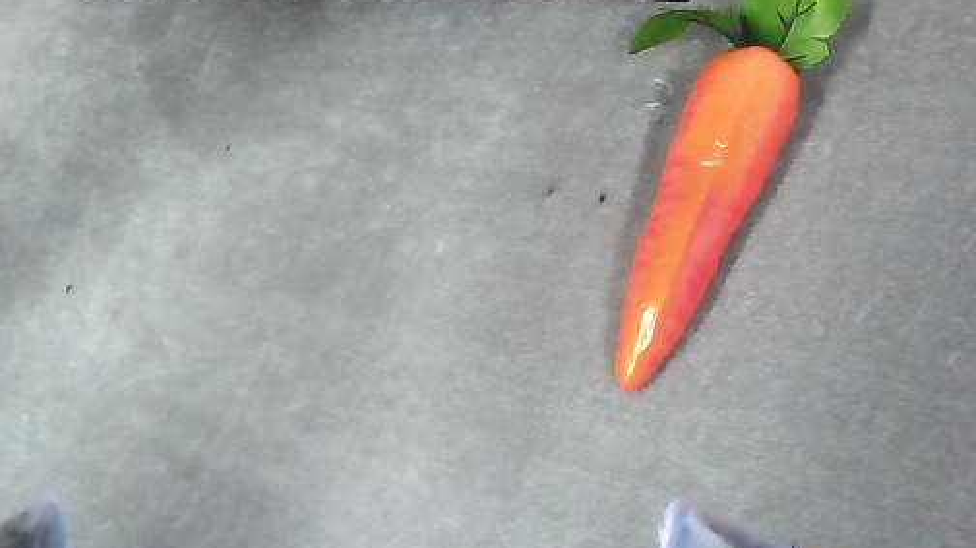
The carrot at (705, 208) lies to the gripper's right.
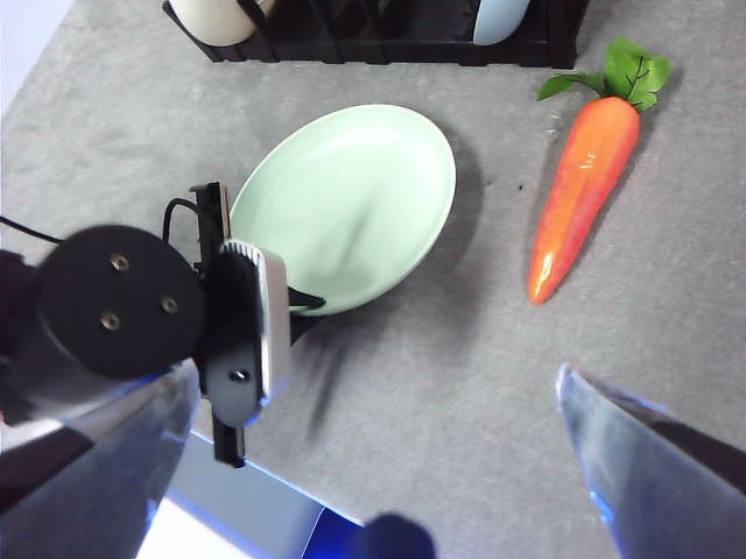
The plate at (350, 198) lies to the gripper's left.
